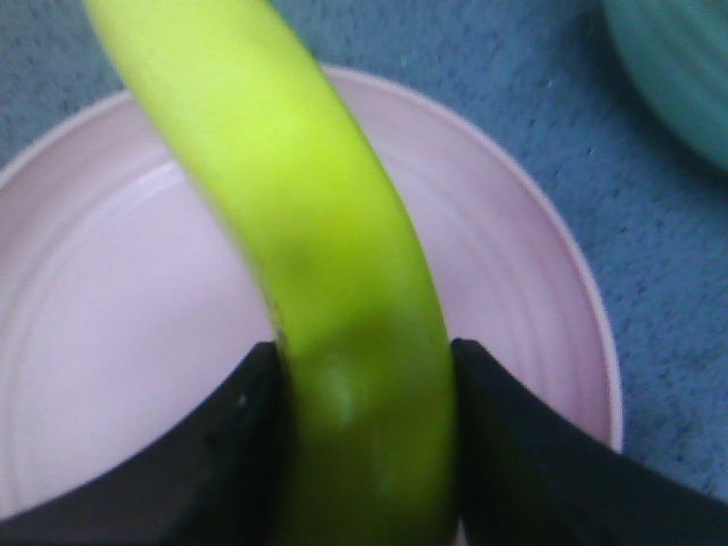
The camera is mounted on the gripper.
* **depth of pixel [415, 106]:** 19 centimetres.
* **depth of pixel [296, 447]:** 10 centimetres.
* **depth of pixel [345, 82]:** 19 centimetres.
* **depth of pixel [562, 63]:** 23 centimetres.
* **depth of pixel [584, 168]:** 22 centimetres.
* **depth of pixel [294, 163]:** 10 centimetres.
